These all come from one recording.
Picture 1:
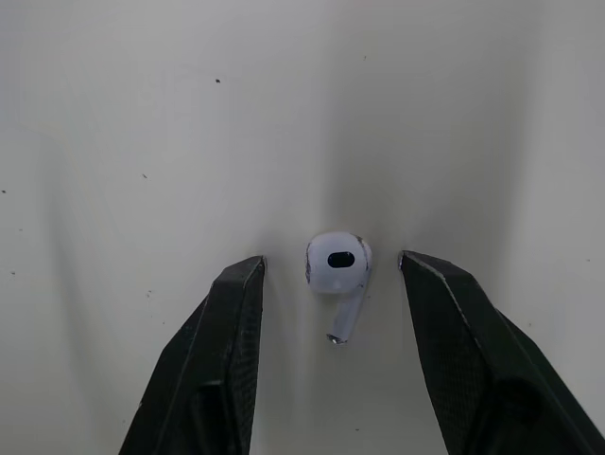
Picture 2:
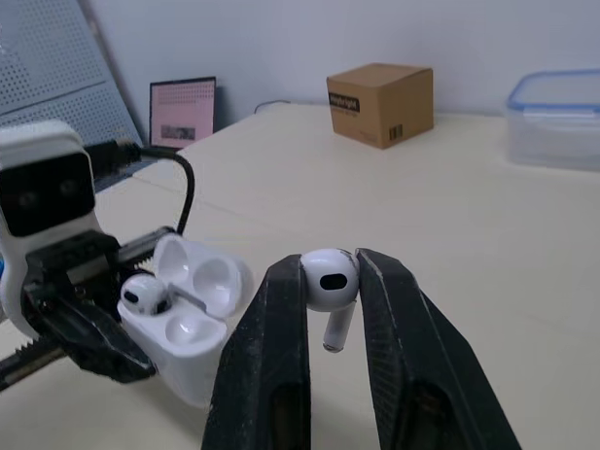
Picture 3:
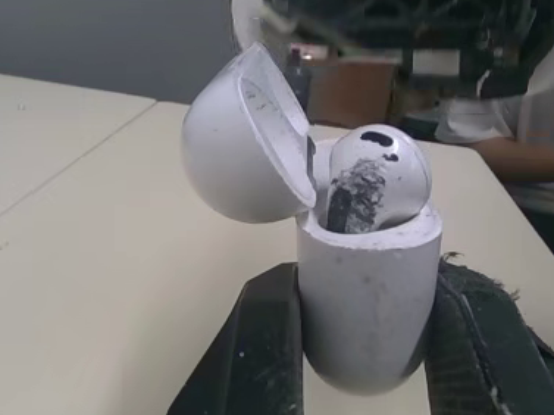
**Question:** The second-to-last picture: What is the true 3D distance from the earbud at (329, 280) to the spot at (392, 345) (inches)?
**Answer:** approx 1.2 inches

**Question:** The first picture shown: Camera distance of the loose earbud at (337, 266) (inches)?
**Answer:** Its depth is about 3.9 inches.

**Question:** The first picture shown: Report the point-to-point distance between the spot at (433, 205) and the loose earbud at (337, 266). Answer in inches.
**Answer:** Straight line: 1.2 inches.

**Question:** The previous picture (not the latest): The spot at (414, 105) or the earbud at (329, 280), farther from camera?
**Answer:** the spot at (414, 105)

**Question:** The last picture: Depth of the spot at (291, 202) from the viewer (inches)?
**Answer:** I'd say 3.2 inches.

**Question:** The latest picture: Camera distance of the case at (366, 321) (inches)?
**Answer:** 3.0 inches, roughly.

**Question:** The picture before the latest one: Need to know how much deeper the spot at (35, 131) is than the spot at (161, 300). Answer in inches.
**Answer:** My estimate is 1.4 inches.

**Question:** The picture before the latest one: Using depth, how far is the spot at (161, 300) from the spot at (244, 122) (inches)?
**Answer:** It comes to 28.3 inches.

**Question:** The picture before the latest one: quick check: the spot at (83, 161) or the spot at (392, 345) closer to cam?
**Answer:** The nearer one is the spot at (392, 345).

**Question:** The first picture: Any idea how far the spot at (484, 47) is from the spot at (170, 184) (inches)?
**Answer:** Somewhere around 3.4 inches.

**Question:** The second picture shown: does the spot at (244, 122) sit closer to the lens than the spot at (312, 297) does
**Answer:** no

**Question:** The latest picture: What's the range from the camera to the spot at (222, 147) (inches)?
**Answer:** The camera is 3.1 inches from the spot at (222, 147).

